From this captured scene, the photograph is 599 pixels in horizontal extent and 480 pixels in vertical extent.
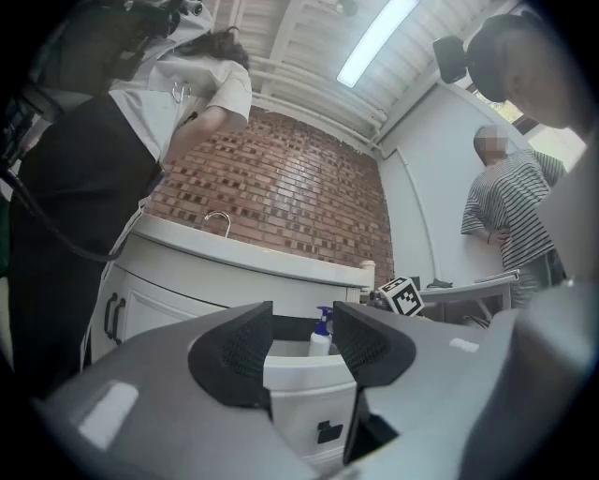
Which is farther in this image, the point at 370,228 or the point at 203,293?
the point at 370,228

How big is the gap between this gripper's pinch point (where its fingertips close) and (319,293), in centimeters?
25.6

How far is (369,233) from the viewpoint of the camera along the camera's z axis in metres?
1.135

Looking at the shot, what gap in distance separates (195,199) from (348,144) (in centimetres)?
169.3

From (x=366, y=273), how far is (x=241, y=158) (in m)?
1.061

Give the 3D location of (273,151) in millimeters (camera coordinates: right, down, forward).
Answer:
(-214, -716, 1026)

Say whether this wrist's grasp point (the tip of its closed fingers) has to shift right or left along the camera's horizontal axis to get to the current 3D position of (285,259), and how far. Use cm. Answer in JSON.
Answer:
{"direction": "left", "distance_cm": 4.0}

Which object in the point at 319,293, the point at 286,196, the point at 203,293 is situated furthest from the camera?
the point at 286,196

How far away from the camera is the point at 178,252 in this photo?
254mm

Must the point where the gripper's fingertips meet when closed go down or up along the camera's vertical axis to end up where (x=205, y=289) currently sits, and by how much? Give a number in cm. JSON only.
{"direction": "down", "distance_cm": 5.3}

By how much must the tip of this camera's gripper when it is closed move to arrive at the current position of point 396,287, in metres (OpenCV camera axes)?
(0.175, 0.037, 0.121)

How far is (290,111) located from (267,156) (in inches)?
32.29

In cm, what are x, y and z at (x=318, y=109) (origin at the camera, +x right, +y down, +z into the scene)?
(22.9, -161.8, 137.5)

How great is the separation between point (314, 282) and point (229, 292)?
0.200m

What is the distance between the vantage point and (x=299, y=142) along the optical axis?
116.7 centimetres

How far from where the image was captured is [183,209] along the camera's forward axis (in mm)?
677

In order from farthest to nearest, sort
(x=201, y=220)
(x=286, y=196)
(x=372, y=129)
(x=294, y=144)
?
(x=372, y=129) → (x=294, y=144) → (x=286, y=196) → (x=201, y=220)

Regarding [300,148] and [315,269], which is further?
[300,148]

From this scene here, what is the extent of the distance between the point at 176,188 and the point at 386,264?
1.662 metres

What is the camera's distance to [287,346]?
12.34 inches

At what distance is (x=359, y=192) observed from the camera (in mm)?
1250

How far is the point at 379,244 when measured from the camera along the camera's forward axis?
1146 millimetres

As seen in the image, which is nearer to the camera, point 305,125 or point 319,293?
point 319,293

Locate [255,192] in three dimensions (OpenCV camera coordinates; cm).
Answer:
(-28.7, -30.6, 87.1)

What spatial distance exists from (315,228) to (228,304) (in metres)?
0.766

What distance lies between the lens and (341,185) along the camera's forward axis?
3.884 ft

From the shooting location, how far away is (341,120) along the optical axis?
146.9cm
